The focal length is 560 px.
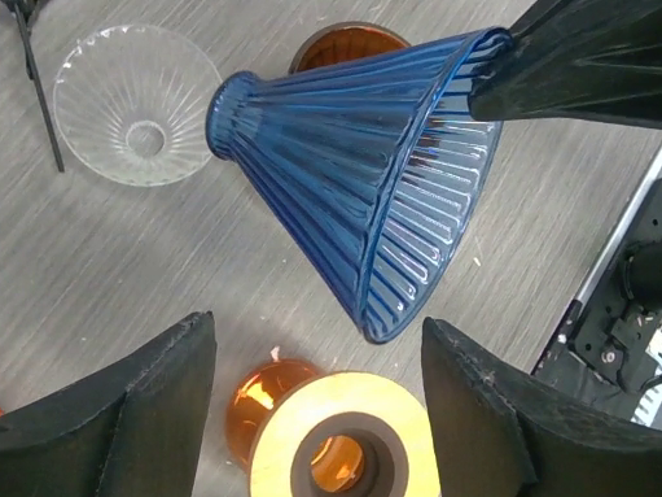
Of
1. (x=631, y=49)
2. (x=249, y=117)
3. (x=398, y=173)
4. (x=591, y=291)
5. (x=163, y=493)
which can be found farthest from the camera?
(x=591, y=291)

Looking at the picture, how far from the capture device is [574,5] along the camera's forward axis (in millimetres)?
145

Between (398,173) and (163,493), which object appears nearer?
(163,493)

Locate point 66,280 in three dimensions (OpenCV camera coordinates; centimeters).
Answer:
(-17.7, 2.2, 37.1)

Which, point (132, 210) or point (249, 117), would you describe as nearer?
point (249, 117)

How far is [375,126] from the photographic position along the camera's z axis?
0.466 ft

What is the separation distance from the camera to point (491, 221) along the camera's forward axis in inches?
18.91

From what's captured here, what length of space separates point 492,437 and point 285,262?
34.2 centimetres

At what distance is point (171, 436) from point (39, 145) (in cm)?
33.4

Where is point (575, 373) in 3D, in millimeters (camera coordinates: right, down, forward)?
(215, 109, 491)

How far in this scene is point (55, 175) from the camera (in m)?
0.38

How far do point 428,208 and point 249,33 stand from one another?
0.29 meters

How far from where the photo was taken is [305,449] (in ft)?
0.88

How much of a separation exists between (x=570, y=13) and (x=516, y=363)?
378 millimetres

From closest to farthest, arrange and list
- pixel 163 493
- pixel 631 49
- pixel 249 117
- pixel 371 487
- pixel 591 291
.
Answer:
pixel 163 493 → pixel 631 49 → pixel 249 117 → pixel 371 487 → pixel 591 291

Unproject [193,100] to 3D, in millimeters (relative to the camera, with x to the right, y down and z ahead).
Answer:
(-92, -99, 375)

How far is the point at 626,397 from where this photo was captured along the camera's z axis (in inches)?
19.79

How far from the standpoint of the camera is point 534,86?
0.17 m

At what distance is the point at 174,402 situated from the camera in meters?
0.11

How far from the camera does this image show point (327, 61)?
38.2 cm

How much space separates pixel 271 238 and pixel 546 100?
0.27m

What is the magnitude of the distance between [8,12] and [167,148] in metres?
0.14

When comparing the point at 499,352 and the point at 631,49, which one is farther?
the point at 499,352
